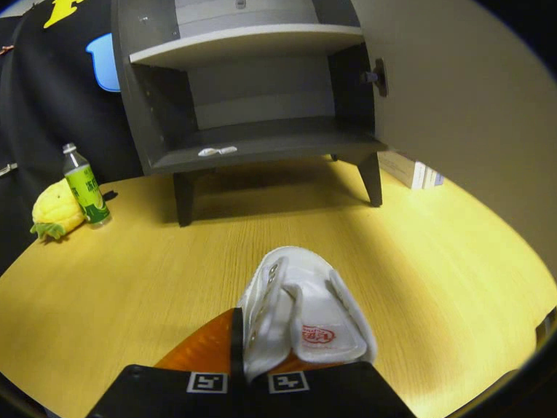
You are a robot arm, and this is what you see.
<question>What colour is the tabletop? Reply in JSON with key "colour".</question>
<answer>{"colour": "yellow"}</answer>
<question>Tell me which of the pale shelf located at <244, 41> and the green-labelled bottle located at <86, 186> is more distant from the lens.</question>
<answer>Comparing how far the pale shelf located at <244, 41> and the green-labelled bottle located at <86, 186> are from the camera, the farther is the green-labelled bottle.</answer>
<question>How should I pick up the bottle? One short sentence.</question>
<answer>Grip it gently around the middle and keep it upright.</answer>
<question>From the camera's point of view, is the dark knob located at <378, 76> more than 0.1 metres away? (yes/no)</question>
<answer>yes</answer>
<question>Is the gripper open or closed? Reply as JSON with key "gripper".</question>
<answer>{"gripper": "open"}</answer>
